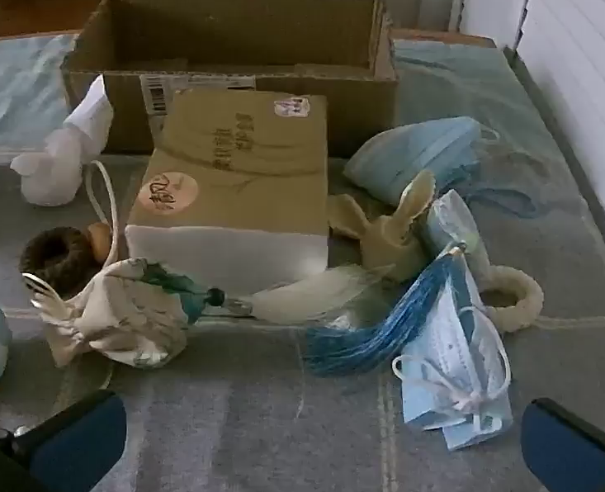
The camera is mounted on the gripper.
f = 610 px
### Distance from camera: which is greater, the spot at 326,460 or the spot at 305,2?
the spot at 305,2

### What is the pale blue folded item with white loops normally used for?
It looks like a disposable face mask, worn over the nose and mouth to help block germs and dust.

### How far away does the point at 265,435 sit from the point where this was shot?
26.8 centimeters

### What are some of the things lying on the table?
Cardboard boxes, face masks, tassels, hair ties, a cloth pouch

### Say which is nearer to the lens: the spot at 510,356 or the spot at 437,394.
the spot at 437,394

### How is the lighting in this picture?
The lighting is rather dim and muted, and the image looks a little soft.

